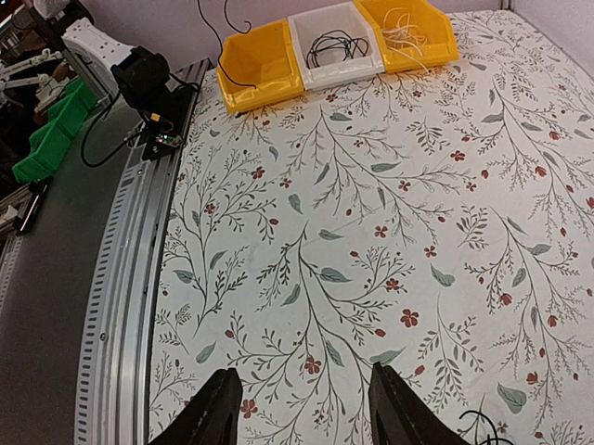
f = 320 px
<question>What's the distance from my viewpoint to point (229,17)? (in millimeters) Tell me briefly.</question>
<answer>The camera is separated from point (229,17) by 583 millimetres.</answer>
<question>Judging by depth only, is point (177,73) nearer to the viewer than point (208,199)? (Y/N)</question>
<answer>N</answer>
<question>Camera-to-point (264,88) range? (in millimeters) Answer in a sentence.</question>
<answer>From the look of it, point (264,88) is 436 millimetres from the camera.</answer>
<question>From this vantage point, how far off is point (381,267)? (in millimeters) Tell me briefly.</question>
<answer>The range from the camera to point (381,267) is 293 millimetres.</answer>
<question>Say the depth of point (235,24). (in millimeters) Tell me briefly.</question>
<answer>The distance between the lens and point (235,24) is 600 millimetres.</answer>
<question>the depth at point (67,195)? (in millimeters) Tell me briefly.</question>
<answer>Looking through the camera, point (67,195) is about 544 millimetres away.</answer>
